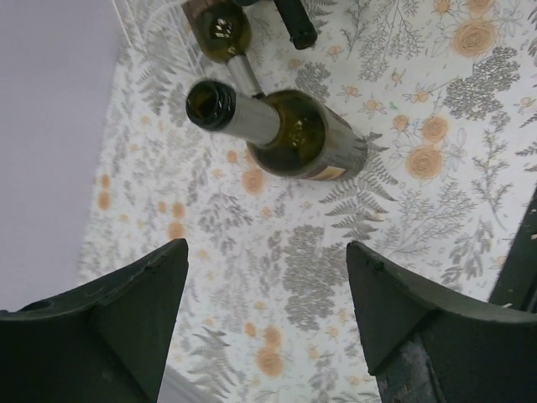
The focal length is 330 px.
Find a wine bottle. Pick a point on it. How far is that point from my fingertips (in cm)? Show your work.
Where the fingertips would meet: pixel (265, 247), depth ≈ 14.9 cm
Wine bottle: pixel (221, 27), depth ≈ 40.6 cm
Forward = object depth − fingertip depth = 40.6 − 14.9 = 25.7 cm
Right of the fingertips ≈ -5.9 cm
Down from the fingertips ≈ -24.1 cm
Total distance = √(forward² + right² + down²) = √(25.7² + (-5.9)² + (-24.1)²) = 35.7 cm
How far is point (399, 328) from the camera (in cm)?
8.8
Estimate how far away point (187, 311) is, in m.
0.576
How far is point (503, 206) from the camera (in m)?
0.360
